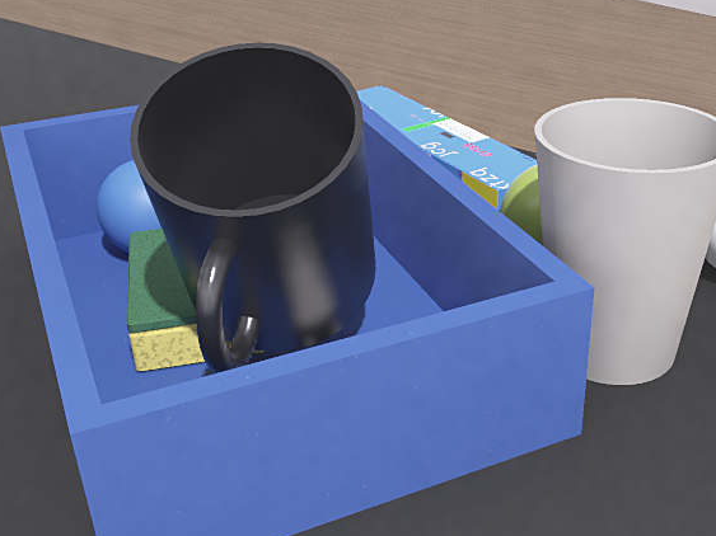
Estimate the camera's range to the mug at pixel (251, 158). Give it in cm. about 44.9 cm
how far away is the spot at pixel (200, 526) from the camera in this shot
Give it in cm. about 34.2 cm
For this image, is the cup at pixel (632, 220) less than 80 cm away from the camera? yes
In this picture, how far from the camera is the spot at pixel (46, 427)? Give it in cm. about 42.7 cm
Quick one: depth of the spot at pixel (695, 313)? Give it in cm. about 47.9 cm
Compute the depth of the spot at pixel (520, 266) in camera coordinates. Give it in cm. about 39.5 cm
